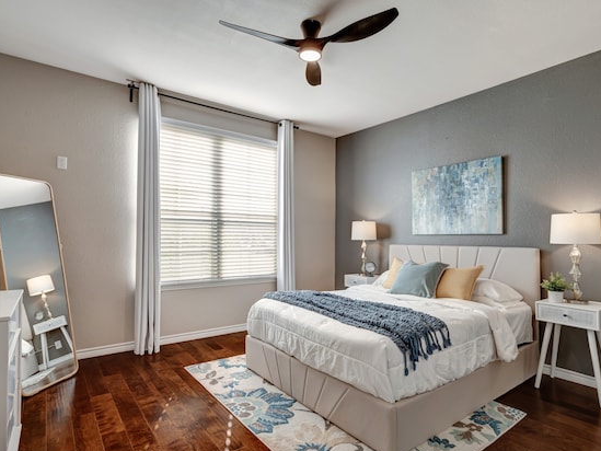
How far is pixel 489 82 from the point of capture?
359 cm

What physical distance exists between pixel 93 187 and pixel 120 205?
0.99 feet

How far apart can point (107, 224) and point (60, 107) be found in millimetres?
1201

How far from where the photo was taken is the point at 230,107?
14.5 ft

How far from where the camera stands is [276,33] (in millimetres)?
2742

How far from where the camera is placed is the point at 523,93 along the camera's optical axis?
11.3 feet

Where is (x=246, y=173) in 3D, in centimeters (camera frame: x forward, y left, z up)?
(467, 71, 69)

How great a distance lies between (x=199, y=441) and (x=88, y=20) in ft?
9.90

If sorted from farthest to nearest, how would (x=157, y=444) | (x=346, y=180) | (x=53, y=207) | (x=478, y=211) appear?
(x=346, y=180)
(x=478, y=211)
(x=53, y=207)
(x=157, y=444)

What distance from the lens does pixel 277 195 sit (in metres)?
4.93

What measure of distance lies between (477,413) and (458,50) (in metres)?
2.82

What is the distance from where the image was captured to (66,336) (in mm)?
3129

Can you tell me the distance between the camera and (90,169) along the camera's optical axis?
11.5 ft

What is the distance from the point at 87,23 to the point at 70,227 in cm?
184

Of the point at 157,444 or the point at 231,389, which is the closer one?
the point at 157,444

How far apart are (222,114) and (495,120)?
122 inches

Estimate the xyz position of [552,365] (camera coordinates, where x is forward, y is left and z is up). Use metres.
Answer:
(3.15, -2.22, -1.23)

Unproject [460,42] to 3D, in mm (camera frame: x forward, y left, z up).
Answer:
(2836, -1278, 1469)

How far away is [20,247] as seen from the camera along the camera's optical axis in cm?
289

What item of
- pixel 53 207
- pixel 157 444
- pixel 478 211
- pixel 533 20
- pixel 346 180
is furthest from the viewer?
pixel 346 180

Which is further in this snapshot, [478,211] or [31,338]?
[478,211]

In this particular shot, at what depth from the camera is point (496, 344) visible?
263cm

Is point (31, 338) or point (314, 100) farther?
point (314, 100)
